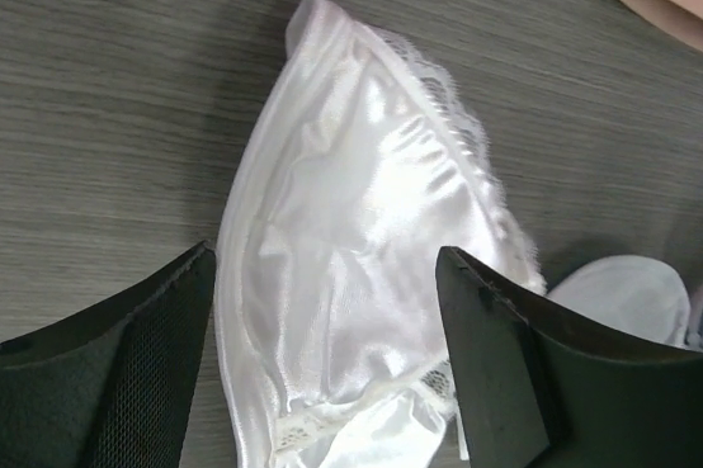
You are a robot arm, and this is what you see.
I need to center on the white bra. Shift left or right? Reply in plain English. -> It's right for the white bra.
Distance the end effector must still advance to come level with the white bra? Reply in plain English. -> Approx. 48 mm.
